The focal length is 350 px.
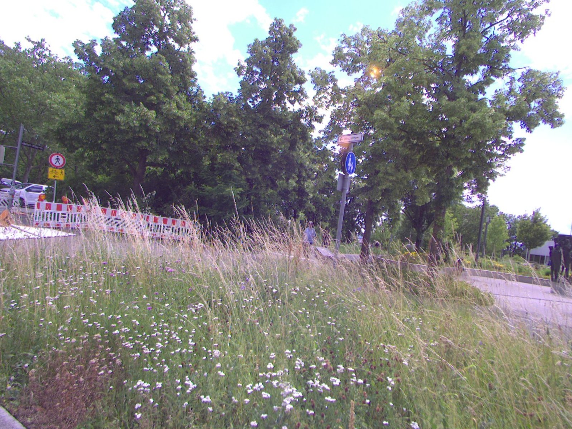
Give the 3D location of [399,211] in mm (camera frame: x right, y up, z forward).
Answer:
(5660, 137, 17530)

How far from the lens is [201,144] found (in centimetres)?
1953

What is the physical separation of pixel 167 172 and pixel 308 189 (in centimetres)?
949

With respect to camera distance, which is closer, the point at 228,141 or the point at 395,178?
the point at 395,178

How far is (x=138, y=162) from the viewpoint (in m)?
21.7

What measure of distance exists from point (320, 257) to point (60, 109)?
51.4 feet

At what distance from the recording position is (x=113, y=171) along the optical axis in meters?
21.8

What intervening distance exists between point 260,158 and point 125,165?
9.40m

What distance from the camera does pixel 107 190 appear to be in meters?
19.4

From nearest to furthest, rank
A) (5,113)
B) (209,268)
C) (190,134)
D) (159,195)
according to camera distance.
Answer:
(209,268)
(190,134)
(159,195)
(5,113)

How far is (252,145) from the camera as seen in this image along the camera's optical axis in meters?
21.0

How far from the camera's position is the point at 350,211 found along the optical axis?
47.0 m

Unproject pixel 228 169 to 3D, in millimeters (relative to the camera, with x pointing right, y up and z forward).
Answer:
(-3091, 2290, 19022)

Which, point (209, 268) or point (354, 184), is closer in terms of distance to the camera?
point (209, 268)

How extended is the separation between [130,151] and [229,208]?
16.7 feet

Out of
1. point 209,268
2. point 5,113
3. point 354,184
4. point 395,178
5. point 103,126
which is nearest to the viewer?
point 209,268

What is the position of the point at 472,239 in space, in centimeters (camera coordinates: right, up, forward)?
(3741, -481, 6973)

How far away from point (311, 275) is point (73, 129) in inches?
619

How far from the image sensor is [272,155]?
846 inches

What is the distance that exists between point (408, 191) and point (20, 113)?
35305 mm

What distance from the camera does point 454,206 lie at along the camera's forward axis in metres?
11.7

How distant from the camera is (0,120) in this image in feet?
90.5

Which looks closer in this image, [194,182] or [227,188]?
[227,188]
